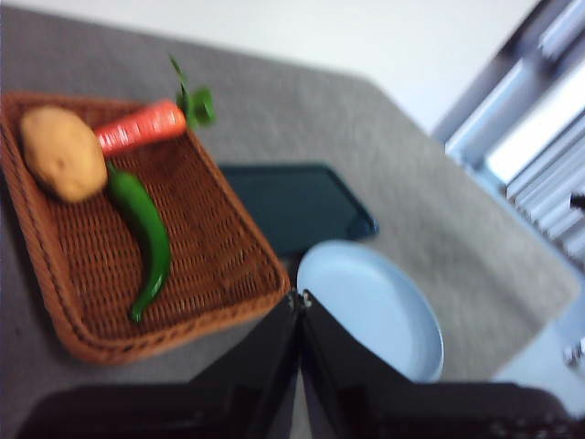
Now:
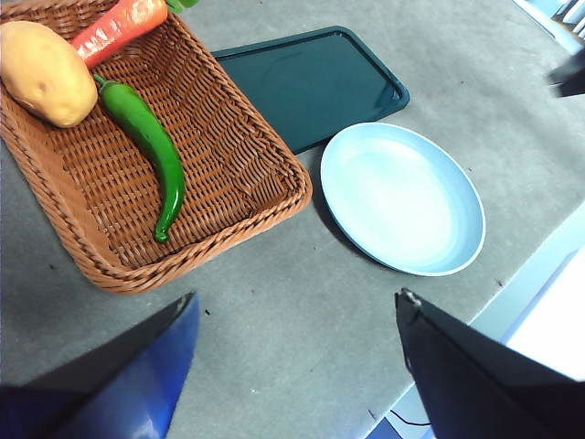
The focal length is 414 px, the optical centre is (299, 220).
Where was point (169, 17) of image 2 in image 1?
[185, 133]
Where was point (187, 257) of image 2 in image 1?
[163, 336]
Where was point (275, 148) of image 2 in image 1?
[260, 249]
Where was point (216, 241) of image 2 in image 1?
[193, 326]
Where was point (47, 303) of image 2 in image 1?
[5, 366]
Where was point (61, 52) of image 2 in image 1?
[86, 139]
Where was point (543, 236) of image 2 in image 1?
[497, 373]
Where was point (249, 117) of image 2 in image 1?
[241, 220]
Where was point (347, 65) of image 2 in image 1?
[327, 194]
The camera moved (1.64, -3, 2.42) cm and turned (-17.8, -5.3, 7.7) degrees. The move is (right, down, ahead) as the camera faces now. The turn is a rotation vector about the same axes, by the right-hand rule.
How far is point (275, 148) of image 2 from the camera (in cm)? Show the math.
Match in image 1: (260, 249)
Lens distortion: small
With the camera's turn undone = (260, 249) rotated by (17.8, 5.3, -7.7) degrees = (294, 121)
Shift in y = 121 - 148 = -27 px
Pixels from centre = 121 - 220 = -99 px
Depth = (focal length × move down - pixels from centre × move ahead) / shift = (414 × (-3) - (-99) × 2.42) / (-27) = (-1242 - (-239.58)) / (-27) = -1002.42 / (-27) = 37.1 cm
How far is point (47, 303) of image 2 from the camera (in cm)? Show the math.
Match in image 1: (5, 366)
Lens distortion: small
With the camera's turn undone = (5, 366) rotated by (17.8, 5.3, -7.7) degrees = (87, 259)
Shift in y = 259 - 303 = -44 px
Pixels from centre = 259 - 220 = 39 px
Depth = (focal length × move down - pixels from centre × move ahead) / shift = (414 × (-3) - 39 × 2.42) / (-44) = (-1242 - 94.38) / (-44) = -1336.38 / (-44) = 30.4 cm
